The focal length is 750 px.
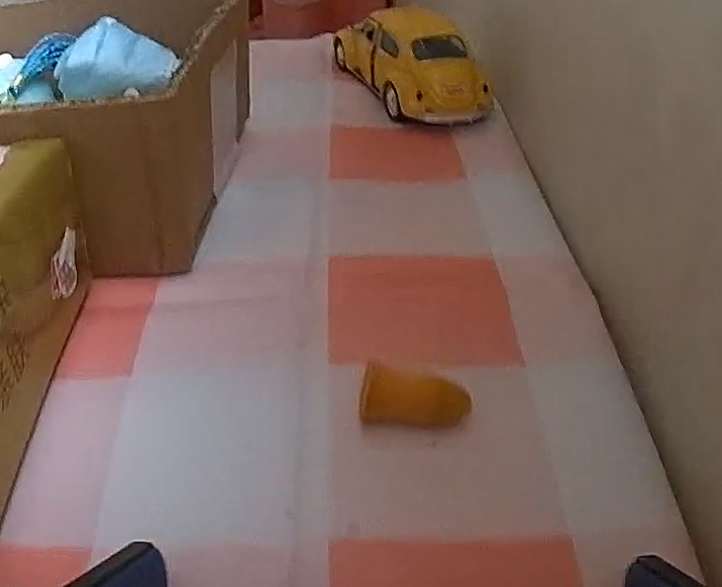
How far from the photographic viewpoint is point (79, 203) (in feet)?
0.722

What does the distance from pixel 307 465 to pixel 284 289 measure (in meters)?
0.073

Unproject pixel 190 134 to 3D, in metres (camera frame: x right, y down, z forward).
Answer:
(-0.054, -0.050, 0.229)

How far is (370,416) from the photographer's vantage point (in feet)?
0.620

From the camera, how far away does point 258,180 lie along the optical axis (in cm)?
29.8

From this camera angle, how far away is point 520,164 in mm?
314

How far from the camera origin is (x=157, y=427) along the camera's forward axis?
189 mm

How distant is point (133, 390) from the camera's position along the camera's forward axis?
7.87 inches

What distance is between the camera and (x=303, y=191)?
29.1cm

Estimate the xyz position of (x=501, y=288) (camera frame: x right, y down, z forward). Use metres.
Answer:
(0.045, -0.002, 0.238)

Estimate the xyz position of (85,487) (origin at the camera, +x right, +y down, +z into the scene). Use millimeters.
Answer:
(-69, 46, 172)

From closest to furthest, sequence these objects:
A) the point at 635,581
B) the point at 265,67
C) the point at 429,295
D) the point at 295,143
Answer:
the point at 635,581
the point at 429,295
the point at 295,143
the point at 265,67

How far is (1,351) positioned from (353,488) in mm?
92

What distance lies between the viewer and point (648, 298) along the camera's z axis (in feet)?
0.667

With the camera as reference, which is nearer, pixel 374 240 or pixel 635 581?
pixel 635 581

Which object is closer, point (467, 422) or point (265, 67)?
point (467, 422)

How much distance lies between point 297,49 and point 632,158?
0.276m

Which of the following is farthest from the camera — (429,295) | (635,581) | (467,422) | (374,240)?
(374,240)

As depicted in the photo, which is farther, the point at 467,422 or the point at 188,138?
the point at 188,138

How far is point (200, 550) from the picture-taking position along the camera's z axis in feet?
0.518

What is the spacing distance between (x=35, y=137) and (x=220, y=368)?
0.089 meters

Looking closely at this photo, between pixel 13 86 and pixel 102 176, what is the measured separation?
10.8 cm

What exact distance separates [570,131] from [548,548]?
0.166m
